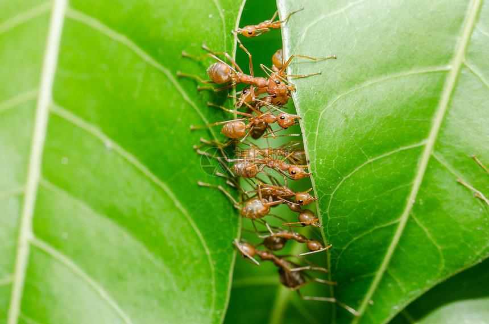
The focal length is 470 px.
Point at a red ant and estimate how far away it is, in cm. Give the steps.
Pixel: (290, 272)
Opposite edges: (233, 241), (357, 312)
Apparent size = √((357 - 233)² + (312 - 241)²) = 143 px
Physical size ≈ 1.5 cm
Depth = focal length × physical size / apparent size = 470 × 1.5 / 143 = 4.9 cm
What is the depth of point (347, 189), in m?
0.037
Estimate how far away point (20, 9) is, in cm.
3.3
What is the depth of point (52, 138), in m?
0.034
